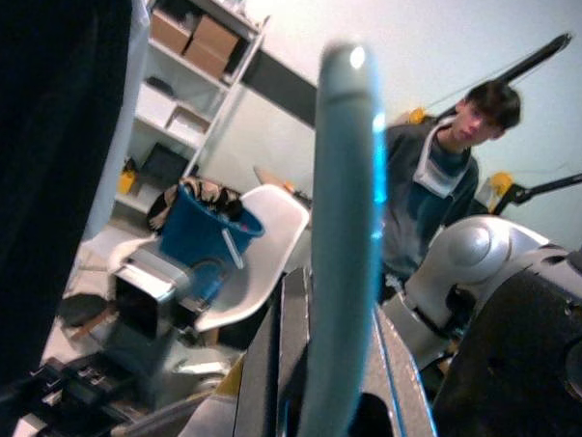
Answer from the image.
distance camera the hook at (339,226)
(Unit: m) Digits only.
0.06
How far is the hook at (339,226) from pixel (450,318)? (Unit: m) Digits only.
0.30
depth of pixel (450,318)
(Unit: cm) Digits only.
32
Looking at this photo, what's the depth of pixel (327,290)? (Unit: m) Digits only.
0.06
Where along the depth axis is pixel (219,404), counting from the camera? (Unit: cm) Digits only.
7
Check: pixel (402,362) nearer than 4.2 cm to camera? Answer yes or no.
no
